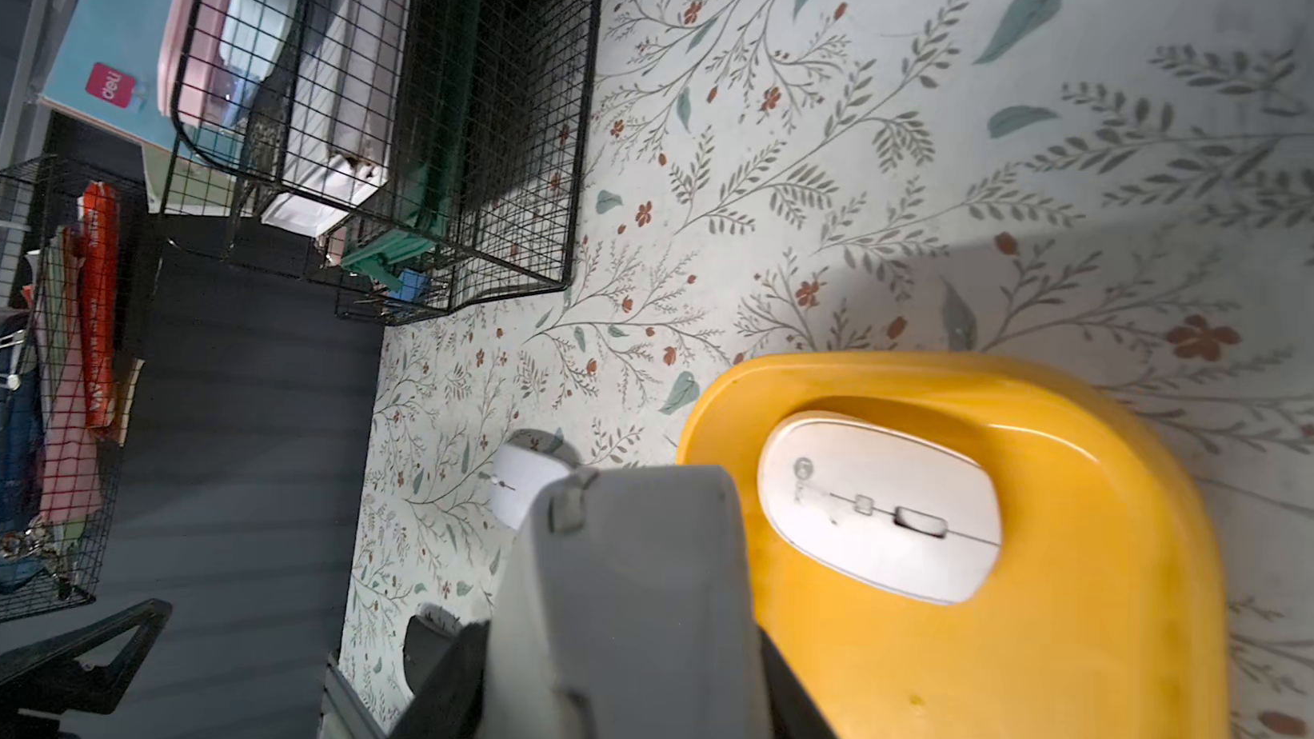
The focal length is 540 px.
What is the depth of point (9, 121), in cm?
52.6
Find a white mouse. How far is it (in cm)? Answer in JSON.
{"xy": [883, 504], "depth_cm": 20.6}
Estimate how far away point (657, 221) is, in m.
0.367
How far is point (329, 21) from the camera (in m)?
0.325
